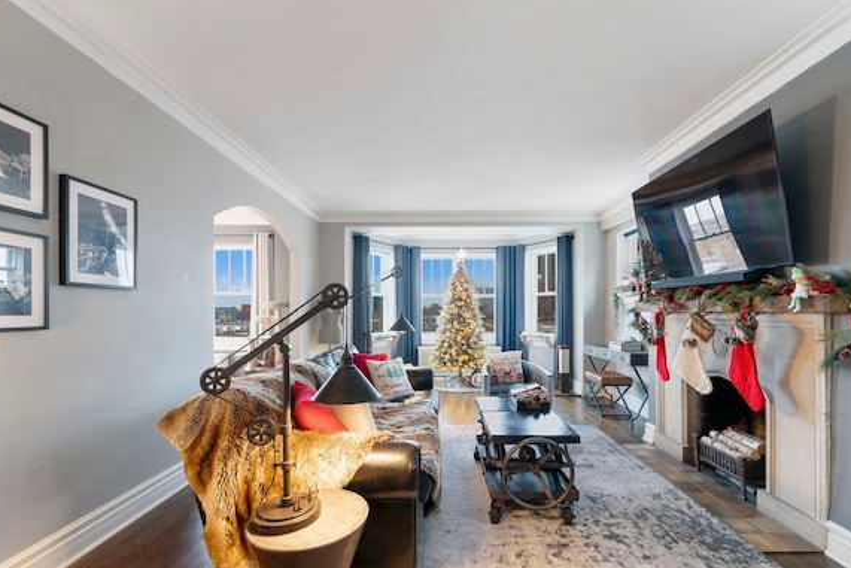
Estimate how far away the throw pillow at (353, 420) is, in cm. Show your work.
Endpoints: (330, 406), (376, 431)
Physical size ≈ 26.6 cm
Size in the image = √((376 − 330)² + (431 − 406)²) = 52 px
Focal length ≈ 410 px
Depth = focal length × physical size ÷ size in the image = 410 × 26.6 ÷ 52 = 209.7 cm
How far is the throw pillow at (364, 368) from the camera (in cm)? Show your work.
Endpoints: (352, 357), (388, 357)
Physical size ≈ 35.5 cm
Size in the image = 388 − 352 = 36 px
Depth = focal length × physical size ÷ size in the image = 410 × 35.5 ÷ 36 = 404.3 cm
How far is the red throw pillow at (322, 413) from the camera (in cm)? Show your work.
Endpoints: (295, 380), (341, 432)
Physical size ≈ 34.2 cm
Size in the image = √((341 − 295)² + (432 − 380)²) = 69 px
Depth = focal length × physical size ÷ size in the image = 410 × 34.2 ÷ 69 = 203.2 cm
